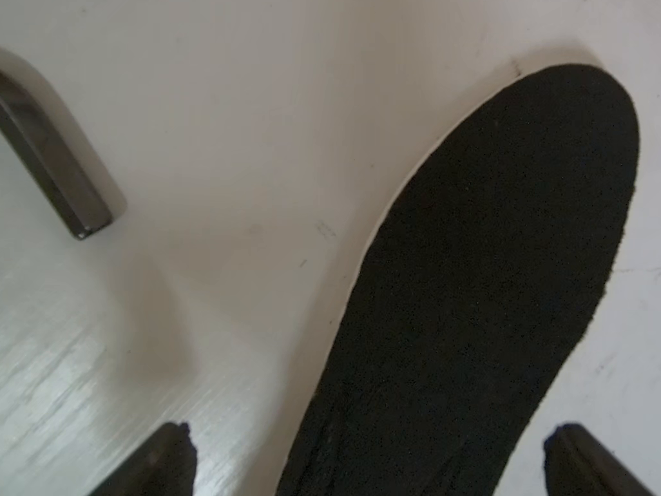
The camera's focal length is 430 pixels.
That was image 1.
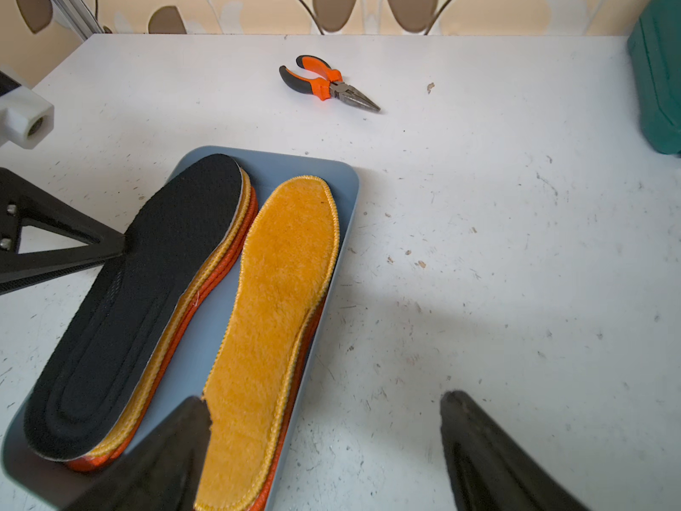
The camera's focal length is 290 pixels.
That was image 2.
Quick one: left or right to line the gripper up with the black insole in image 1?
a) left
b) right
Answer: b
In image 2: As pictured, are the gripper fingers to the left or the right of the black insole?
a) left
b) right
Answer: b
